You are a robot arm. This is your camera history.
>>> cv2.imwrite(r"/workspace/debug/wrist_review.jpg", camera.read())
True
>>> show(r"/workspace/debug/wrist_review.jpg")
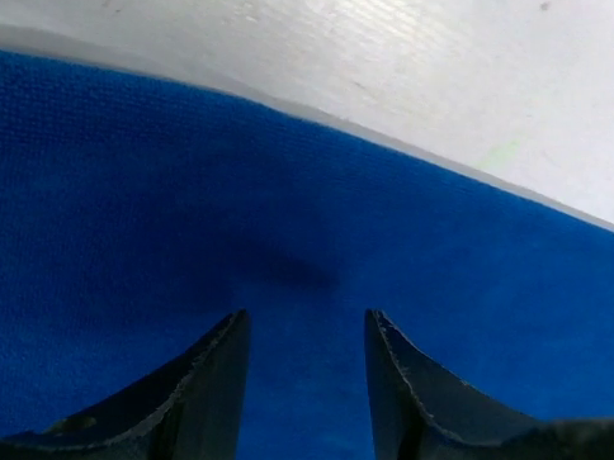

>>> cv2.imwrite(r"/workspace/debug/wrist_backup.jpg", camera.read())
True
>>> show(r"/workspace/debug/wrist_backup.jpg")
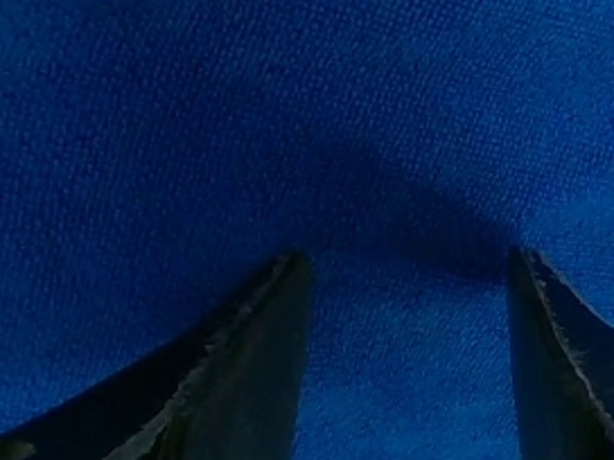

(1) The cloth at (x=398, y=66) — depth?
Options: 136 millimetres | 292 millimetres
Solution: 136 millimetres
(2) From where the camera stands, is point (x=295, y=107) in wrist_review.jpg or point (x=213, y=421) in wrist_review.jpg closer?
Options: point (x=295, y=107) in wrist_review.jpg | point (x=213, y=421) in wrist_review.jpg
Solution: point (x=213, y=421) in wrist_review.jpg
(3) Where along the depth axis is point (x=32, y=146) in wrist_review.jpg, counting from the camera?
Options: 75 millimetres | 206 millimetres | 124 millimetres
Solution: 124 millimetres
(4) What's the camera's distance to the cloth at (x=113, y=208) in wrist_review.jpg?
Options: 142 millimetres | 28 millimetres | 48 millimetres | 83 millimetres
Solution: 142 millimetres
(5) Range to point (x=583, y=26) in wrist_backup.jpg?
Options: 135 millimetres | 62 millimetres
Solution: 135 millimetres
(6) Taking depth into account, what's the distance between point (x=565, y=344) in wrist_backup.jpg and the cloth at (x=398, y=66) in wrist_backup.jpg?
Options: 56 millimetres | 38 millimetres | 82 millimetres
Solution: 56 millimetres
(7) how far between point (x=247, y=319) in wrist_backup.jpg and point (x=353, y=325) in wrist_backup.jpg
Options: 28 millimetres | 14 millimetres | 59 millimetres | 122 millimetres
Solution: 59 millimetres
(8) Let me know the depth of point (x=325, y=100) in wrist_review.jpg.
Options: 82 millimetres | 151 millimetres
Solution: 151 millimetres
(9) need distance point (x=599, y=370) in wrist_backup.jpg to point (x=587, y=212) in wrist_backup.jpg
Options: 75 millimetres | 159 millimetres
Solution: 75 millimetres
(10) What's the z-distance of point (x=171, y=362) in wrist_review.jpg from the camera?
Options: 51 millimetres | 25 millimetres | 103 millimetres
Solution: 103 millimetres
